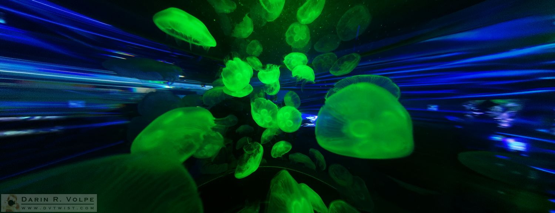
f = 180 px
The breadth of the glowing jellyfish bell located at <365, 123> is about 19.0 centimeters.
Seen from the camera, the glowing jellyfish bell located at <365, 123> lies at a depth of 36.3 centimeters.
